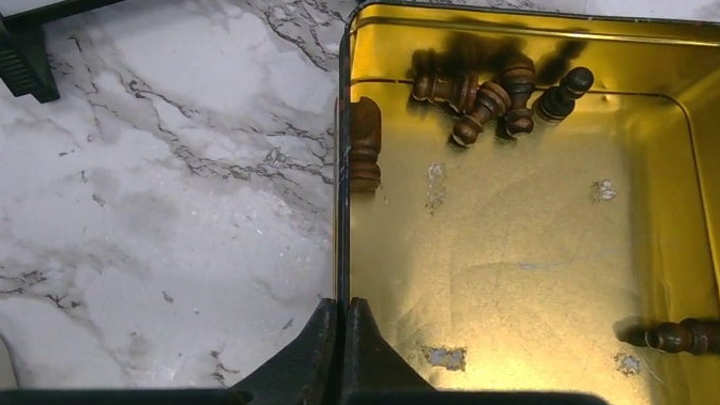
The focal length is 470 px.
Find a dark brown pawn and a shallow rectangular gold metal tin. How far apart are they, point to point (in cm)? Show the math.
Dark brown pawn: pixel (491, 103), depth ≈ 19.4 cm
Shallow rectangular gold metal tin: pixel (504, 268), depth ≈ 19.7 cm
Gap in the image plane ≈ 7.0 cm
Depth gap = 19.7 - 19.4 = 0.3 cm
Straight-line distance = sqrt(gap in the image plane^2 + depth gap^2) = sqrt(7.0^2 + 0.3^2) = 7.0 cm
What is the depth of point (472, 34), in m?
0.178
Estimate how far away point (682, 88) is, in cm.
20.5
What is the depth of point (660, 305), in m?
0.200
